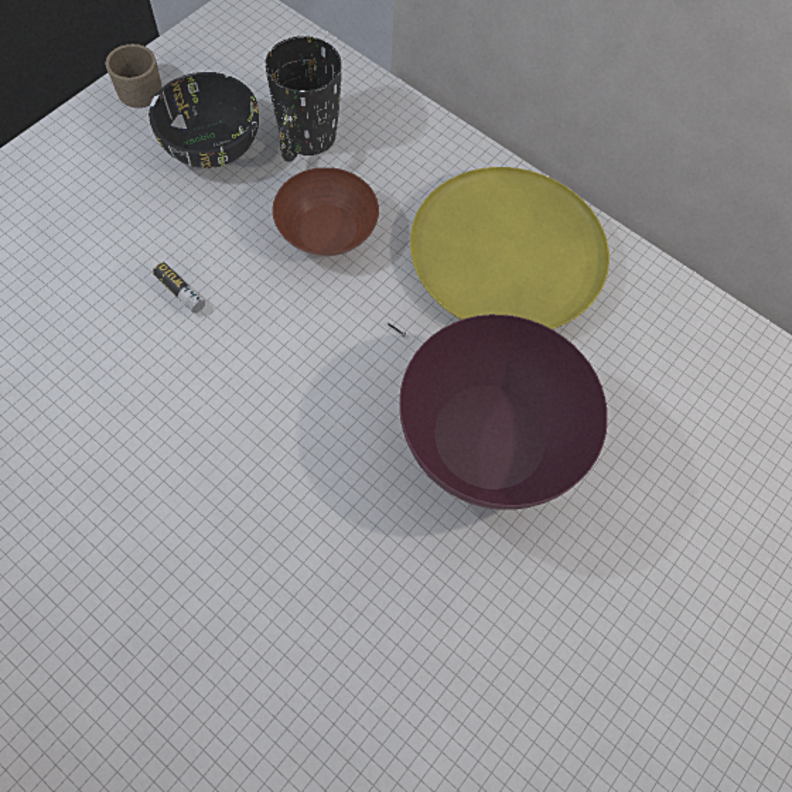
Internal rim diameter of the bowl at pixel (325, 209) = 111 mm
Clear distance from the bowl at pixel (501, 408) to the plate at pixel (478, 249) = 32 mm
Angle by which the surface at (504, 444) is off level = 0°
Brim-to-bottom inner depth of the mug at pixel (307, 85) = 100 mm
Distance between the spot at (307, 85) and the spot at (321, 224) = 174 mm
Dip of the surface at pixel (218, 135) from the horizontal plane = 0°
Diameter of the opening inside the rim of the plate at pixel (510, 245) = 217 mm
